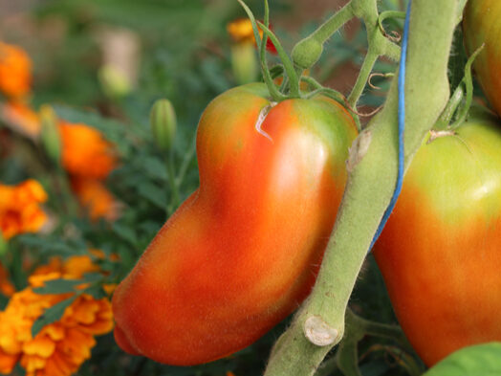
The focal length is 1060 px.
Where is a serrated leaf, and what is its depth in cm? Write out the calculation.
Position in the image: (57, 286)
Edge pixels: (32, 290), (82, 282)
Size in the image = √((82 - 32)² + (290 - 282)²) = 51 px
Real size ≈ 2.2 cm
Distance = focal length · real size / size in the image = 1060 · 2.2 / 51 = 45.7 cm
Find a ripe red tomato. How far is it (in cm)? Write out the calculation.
Position in the image: (239, 230)
Edge pixels: (159, 360), (321, 98)
Size in the image = √((321 - 159)² + (360 - 98)²) = 308 px
Real size ≈ 10.7 cm
Distance = focal length · real size / size in the image = 1060 · 10.7 / 308 = 36.8 cm
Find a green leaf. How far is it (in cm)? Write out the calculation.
Position in the image: (51, 315)
Edge pixels: (32, 332), (75, 296)
Size in the image = √((75 - 32)² + (332 - 296)²) = 56 px
Real size ≈ 2.4 cm
Distance = focal length · real size / size in the image = 1060 · 2.4 / 56 = 45.4 cm
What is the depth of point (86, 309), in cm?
45.9
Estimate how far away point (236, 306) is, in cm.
37.0
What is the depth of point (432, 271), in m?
0.371
